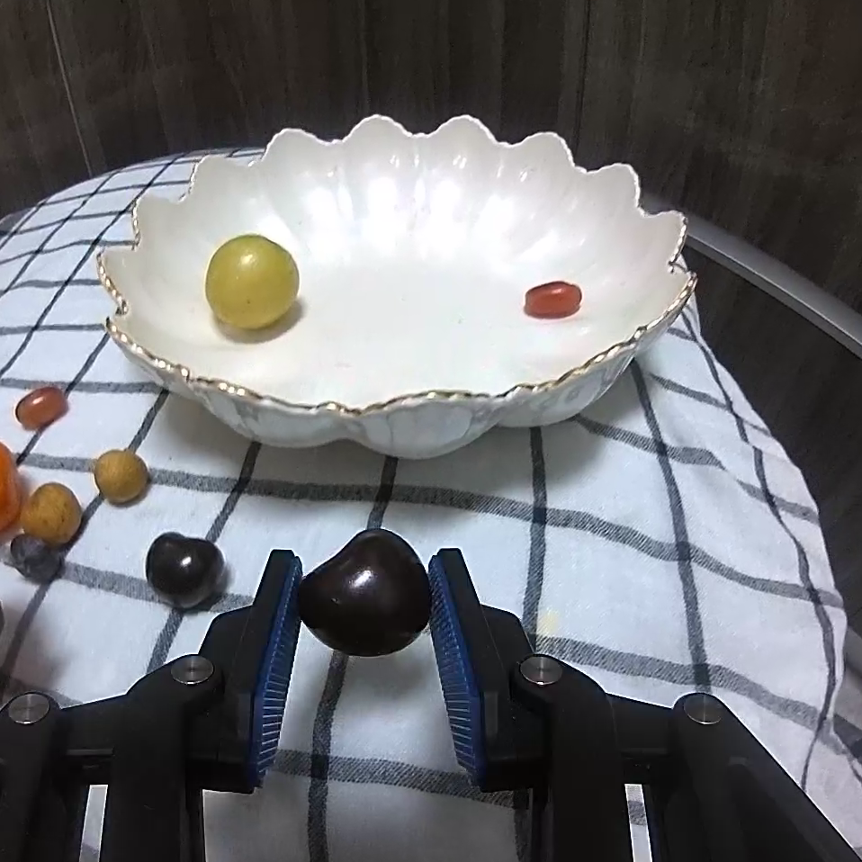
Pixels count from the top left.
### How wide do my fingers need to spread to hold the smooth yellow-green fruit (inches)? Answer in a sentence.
The breadth of the smooth yellow-green fruit is about 1.9 in.

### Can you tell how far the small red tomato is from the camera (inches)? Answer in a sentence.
In this image, the depth of the small red tomato is roughly 10.5 in.

